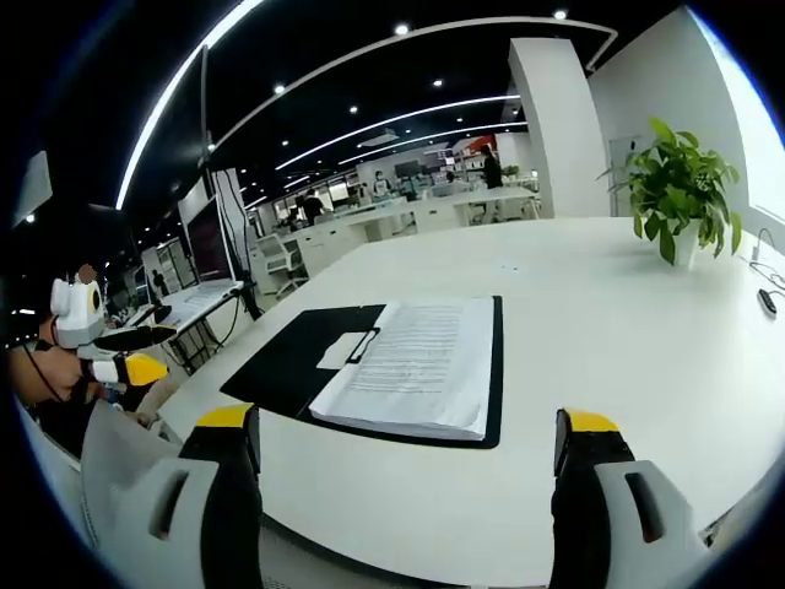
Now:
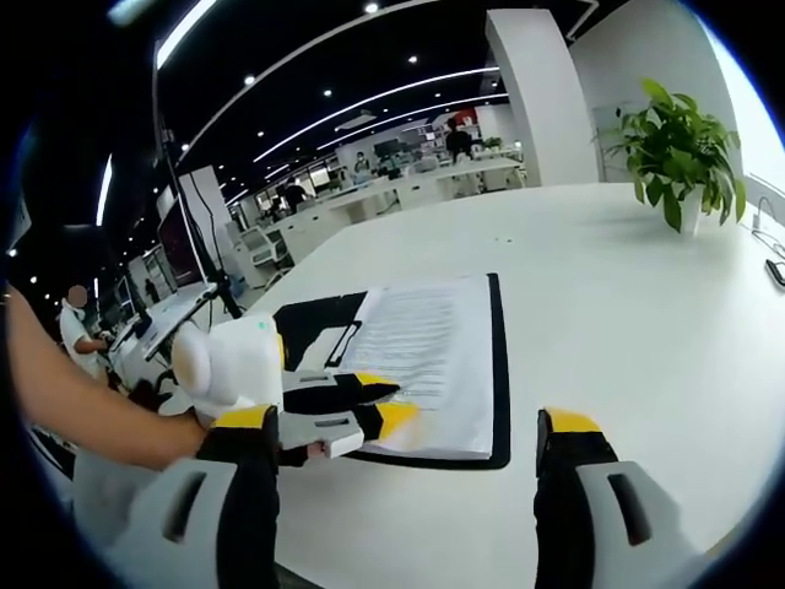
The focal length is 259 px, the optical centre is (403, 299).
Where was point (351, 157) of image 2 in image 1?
[371, 175]
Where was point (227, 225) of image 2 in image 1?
[244, 229]
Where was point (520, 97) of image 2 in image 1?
[538, 126]
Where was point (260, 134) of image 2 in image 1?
[284, 143]
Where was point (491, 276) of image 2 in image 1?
[495, 298]
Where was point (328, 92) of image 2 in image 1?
[354, 109]
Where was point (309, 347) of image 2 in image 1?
[330, 347]
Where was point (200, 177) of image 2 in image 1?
[222, 178]
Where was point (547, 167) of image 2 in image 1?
[561, 198]
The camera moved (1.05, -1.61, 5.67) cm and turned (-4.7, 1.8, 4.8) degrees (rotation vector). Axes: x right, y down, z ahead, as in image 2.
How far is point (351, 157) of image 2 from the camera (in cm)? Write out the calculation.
Same point in image 1: (371, 175)
Lens distortion: too large to triangulate
Depth ≈ 535.9 cm
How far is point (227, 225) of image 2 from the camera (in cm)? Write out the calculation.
Same point in image 1: (244, 229)
Lens distortion: too large to triangulate
Depth ≈ 317.4 cm
